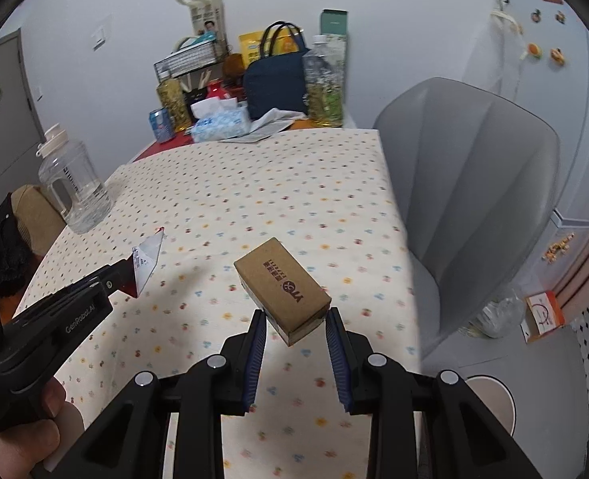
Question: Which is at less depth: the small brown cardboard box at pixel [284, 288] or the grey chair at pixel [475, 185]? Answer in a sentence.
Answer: In the comparison between the small brown cardboard box at pixel [284, 288] and the grey chair at pixel [475, 185], the closer to the camera is the small brown cardboard box.

